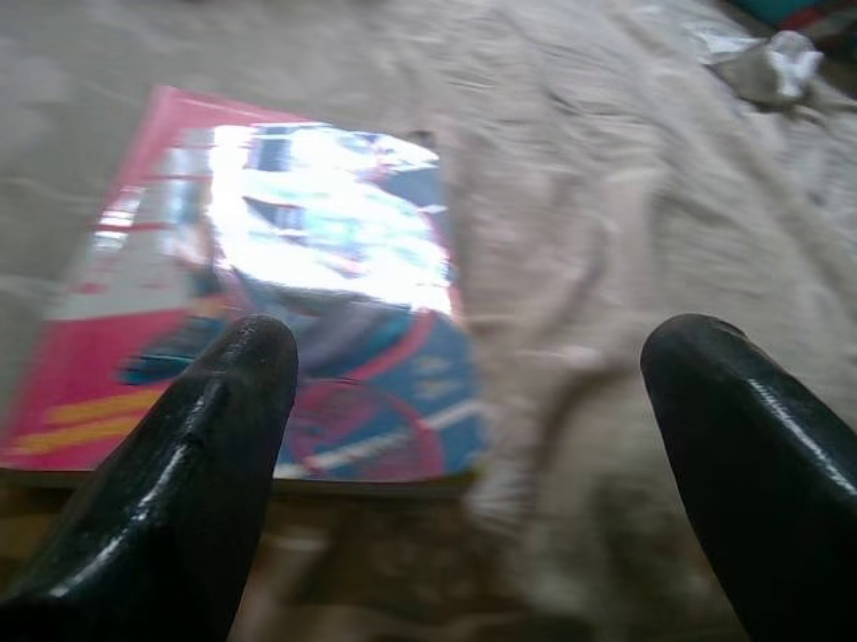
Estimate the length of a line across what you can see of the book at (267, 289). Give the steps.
Real size ≈ 15.0 cm
Endpoints: (64, 285), (456, 294)
Size in pixels = √((456 − 64)² + (294 − 285)²) = 392 px
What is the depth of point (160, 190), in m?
0.232
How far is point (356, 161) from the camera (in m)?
0.286
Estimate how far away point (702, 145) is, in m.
0.478
